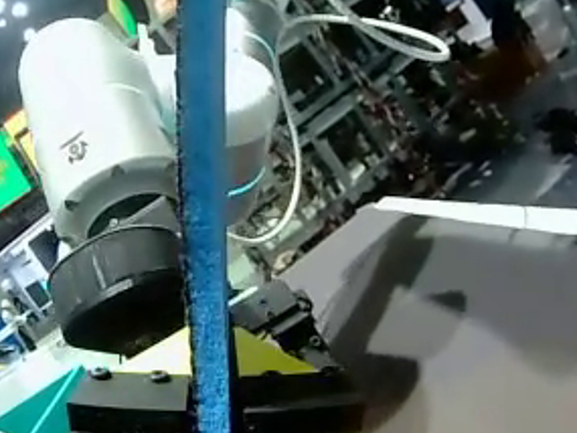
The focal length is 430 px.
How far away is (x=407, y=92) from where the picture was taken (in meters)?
2.519

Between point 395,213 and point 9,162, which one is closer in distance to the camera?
point 395,213

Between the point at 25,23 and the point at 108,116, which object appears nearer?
the point at 108,116

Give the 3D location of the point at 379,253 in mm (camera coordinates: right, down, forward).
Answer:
(150, 62, 693)

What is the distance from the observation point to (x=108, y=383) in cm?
8.6

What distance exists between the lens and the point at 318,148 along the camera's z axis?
7.622 feet

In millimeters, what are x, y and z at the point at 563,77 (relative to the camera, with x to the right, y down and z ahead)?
(1368, -618, 1697)

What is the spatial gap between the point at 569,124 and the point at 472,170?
0.782 meters

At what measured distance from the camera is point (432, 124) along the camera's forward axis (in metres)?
2.702

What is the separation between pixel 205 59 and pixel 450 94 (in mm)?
2772

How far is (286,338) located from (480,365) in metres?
0.217

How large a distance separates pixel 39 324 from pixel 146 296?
22.069 ft

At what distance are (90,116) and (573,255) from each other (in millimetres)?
426

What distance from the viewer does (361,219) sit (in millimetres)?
923

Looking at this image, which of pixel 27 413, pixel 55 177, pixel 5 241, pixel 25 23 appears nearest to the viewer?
pixel 55 177

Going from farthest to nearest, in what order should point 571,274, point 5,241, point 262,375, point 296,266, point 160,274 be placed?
1. point 5,241
2. point 296,266
3. point 571,274
4. point 160,274
5. point 262,375

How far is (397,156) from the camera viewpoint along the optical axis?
2.621 m

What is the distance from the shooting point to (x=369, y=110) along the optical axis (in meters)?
2.320

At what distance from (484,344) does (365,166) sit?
2312 mm

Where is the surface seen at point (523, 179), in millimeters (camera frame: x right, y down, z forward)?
(1263, -166, 2044)

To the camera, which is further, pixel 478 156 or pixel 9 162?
pixel 9 162

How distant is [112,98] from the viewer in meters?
0.249

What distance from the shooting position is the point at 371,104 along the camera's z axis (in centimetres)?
228.1
